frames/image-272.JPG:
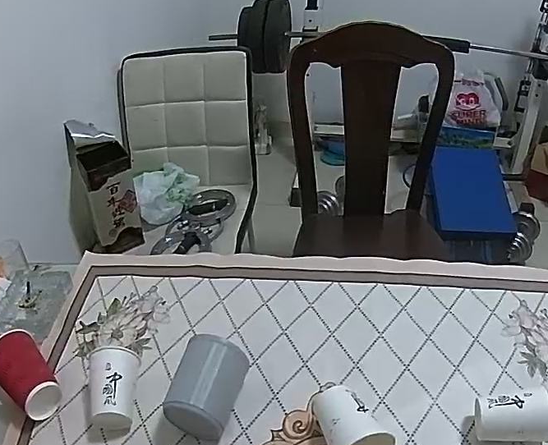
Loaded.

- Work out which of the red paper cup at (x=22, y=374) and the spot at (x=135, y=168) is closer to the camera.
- The red paper cup at (x=22, y=374)
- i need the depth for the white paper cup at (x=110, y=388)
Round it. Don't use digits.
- Fifty-eight centimetres
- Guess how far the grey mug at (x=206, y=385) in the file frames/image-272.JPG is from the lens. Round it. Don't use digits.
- Fifty-five centimetres
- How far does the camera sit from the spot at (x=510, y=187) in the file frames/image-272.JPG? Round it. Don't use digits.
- Two hundred eighteen centimetres
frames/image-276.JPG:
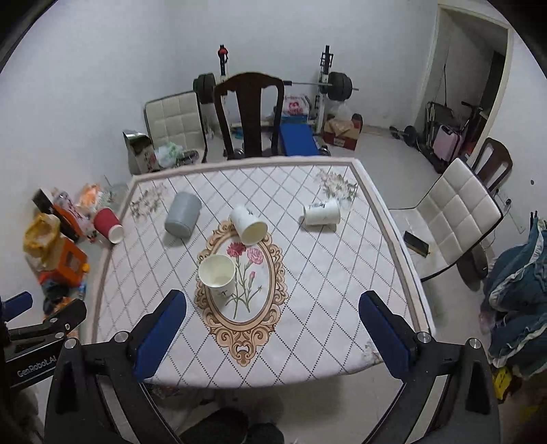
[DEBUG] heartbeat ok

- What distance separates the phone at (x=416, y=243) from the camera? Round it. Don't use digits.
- Eighty-seven centimetres
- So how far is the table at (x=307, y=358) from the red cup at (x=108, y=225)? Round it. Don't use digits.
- Sixty-four centimetres
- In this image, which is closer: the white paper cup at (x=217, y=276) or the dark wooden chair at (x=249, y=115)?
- The white paper cup
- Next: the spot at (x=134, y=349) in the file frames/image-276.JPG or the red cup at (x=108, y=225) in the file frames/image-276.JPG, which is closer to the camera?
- The spot at (x=134, y=349) in the file frames/image-276.JPG
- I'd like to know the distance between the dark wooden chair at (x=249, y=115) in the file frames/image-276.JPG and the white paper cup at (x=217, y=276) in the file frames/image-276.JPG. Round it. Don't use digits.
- One hundred nine centimetres
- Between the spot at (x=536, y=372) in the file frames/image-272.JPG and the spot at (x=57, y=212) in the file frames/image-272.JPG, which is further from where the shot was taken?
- The spot at (x=57, y=212) in the file frames/image-272.JPG
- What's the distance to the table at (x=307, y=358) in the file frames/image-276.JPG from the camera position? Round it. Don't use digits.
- Thirty-seven centimetres
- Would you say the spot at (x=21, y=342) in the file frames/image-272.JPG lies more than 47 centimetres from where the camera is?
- Yes
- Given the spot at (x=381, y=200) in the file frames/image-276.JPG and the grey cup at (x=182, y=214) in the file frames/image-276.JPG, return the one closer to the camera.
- The grey cup at (x=182, y=214) in the file frames/image-276.JPG
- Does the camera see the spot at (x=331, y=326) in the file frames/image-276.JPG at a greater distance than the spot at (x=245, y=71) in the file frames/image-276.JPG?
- No
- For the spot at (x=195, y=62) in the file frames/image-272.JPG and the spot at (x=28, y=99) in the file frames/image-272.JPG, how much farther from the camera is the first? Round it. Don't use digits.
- Thirty-nine centimetres
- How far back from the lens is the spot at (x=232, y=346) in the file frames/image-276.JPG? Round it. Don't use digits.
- Thirty-nine centimetres
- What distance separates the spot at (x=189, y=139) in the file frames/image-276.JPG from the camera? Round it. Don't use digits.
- One hundred twenty-nine centimetres
